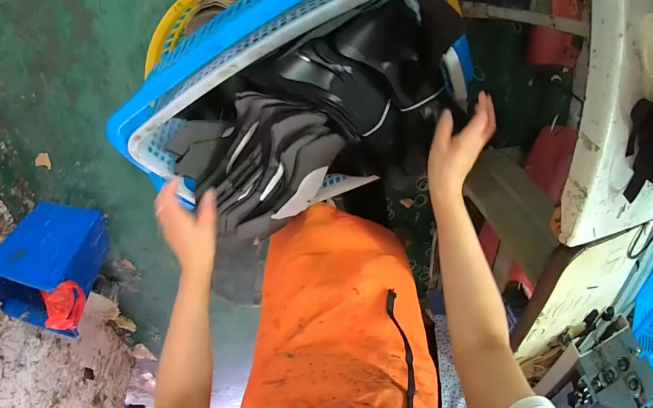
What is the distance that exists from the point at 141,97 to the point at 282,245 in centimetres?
39.9

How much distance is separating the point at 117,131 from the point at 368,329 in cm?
51.7

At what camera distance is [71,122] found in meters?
0.883

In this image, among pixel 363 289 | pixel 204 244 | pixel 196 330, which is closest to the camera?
pixel 196 330

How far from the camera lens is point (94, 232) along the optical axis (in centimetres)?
101.9

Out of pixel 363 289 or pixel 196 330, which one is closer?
pixel 196 330

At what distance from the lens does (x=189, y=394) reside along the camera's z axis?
0.345 metres

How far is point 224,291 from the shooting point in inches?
54.22

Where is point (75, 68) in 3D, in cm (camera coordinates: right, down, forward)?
(-77.9, -43.2, 78.4)

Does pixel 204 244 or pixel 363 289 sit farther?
pixel 363 289

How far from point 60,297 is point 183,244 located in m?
0.690

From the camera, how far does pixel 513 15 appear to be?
0.683 m

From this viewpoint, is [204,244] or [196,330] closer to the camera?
[196,330]

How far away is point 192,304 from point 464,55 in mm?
496

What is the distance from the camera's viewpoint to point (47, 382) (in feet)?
3.103

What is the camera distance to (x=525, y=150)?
3.669ft

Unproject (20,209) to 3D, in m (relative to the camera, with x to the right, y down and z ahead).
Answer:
(-1.341, 0.039, 1.040)

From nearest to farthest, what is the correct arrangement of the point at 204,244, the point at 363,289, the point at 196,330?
the point at 196,330 < the point at 204,244 < the point at 363,289

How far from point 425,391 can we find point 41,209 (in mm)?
1432

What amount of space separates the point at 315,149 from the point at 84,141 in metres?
0.916

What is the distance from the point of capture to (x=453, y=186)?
428mm

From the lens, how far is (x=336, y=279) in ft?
1.941

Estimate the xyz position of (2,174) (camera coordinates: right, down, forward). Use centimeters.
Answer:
(-135.8, -11.2, 93.3)
